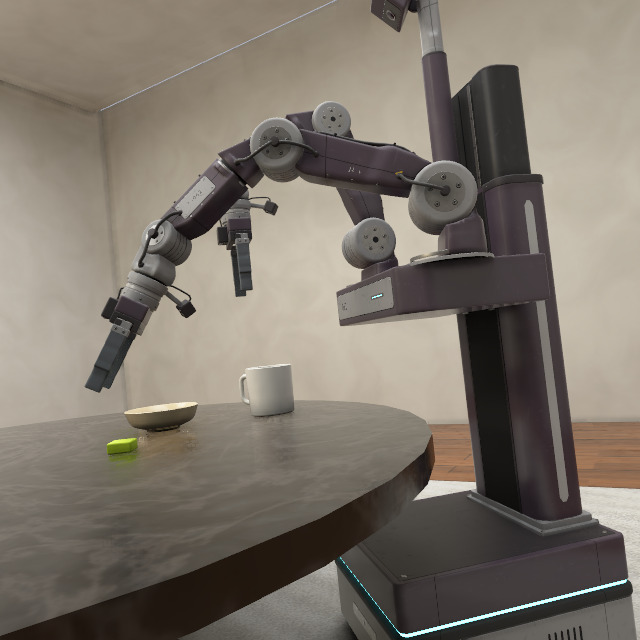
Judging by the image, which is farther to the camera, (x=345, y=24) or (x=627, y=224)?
(x=345, y=24)

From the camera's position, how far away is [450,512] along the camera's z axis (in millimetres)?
1161

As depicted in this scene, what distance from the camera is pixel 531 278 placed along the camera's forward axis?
0.92m

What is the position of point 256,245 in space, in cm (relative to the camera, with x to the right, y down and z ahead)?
(-51.2, -60.0, 443.1)

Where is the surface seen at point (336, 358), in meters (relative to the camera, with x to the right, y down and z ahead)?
(0.122, 0.285, 4.071)

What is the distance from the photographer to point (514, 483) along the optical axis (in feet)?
3.50

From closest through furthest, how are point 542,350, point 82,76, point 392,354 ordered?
point 542,350 → point 392,354 → point 82,76

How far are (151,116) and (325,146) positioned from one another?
15.294 feet

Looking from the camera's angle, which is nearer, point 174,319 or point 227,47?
point 227,47

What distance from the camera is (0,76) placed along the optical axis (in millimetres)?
4480

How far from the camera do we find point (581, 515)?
1.01m

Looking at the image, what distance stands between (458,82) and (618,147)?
3.524 ft

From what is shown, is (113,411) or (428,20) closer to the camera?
(428,20)

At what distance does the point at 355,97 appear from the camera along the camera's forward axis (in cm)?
395.2

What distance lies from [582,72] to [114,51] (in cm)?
338.1

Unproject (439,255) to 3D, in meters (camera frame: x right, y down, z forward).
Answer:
(0.204, -0.110, 0.940)

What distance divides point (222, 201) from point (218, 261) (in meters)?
3.77

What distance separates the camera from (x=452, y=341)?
3.62 meters

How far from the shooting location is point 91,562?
41.6 cm

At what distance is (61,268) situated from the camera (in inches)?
189.62

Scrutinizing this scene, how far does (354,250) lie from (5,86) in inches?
182.43

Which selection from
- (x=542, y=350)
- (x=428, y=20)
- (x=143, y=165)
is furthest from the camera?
(x=143, y=165)

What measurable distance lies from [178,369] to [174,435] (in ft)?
13.07
